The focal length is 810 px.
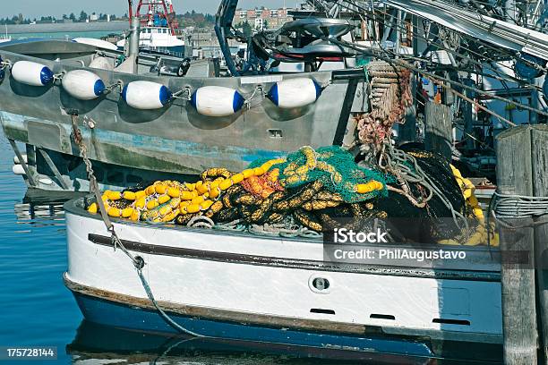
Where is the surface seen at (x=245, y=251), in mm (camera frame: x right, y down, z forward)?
(-262, 645, 7574)

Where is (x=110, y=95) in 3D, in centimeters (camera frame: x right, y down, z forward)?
(-306, -163, 1525)

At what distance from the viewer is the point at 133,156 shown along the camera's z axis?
1591 cm

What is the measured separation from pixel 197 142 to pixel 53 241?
10.4 feet

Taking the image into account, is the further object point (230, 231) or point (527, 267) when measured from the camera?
point (230, 231)

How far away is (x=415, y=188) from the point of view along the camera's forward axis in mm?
7945

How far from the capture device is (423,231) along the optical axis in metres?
7.55

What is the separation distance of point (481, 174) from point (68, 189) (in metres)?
9.89

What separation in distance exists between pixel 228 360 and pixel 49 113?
998cm

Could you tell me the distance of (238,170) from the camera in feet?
48.9

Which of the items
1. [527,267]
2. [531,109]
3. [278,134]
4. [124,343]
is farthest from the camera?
[278,134]

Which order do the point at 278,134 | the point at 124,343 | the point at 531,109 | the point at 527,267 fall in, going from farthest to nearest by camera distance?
the point at 278,134
the point at 124,343
the point at 531,109
the point at 527,267

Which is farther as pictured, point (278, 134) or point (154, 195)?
point (278, 134)

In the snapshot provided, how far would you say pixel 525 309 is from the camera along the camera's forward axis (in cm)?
609

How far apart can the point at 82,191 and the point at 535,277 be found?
527 inches

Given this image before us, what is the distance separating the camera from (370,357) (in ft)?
25.0

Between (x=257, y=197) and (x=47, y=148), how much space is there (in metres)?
10.3

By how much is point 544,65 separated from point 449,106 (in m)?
1.66

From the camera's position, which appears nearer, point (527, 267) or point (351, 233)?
point (527, 267)

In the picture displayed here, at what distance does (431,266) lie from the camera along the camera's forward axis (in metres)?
7.13

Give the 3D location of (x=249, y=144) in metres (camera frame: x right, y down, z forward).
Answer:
(-0.44, -0.68, 14.62)

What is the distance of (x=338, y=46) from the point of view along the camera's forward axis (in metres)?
14.3

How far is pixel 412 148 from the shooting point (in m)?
10.2
